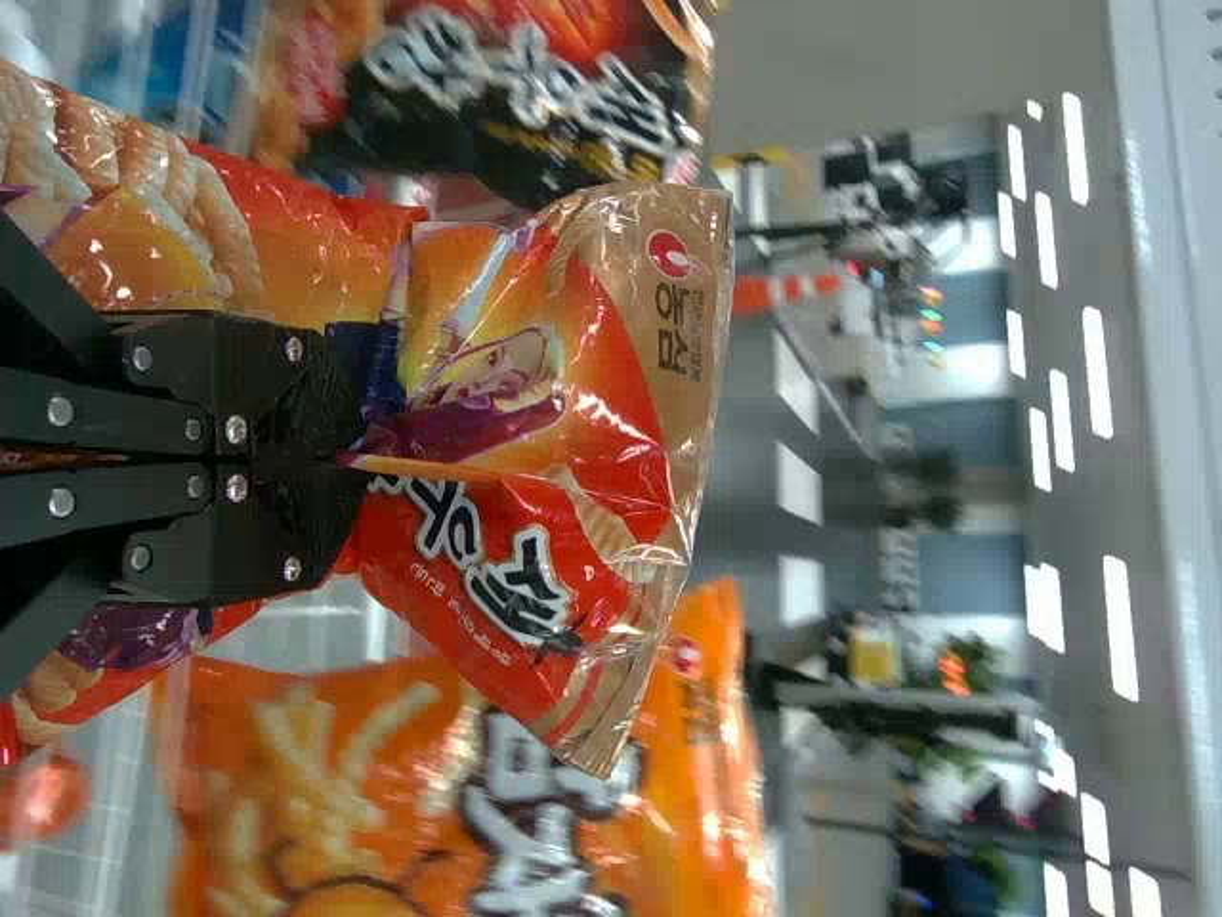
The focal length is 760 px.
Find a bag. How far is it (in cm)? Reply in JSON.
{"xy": [363, 791], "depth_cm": 27.2}
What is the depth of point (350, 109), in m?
0.328
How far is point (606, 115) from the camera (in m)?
0.339
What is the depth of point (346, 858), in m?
0.266
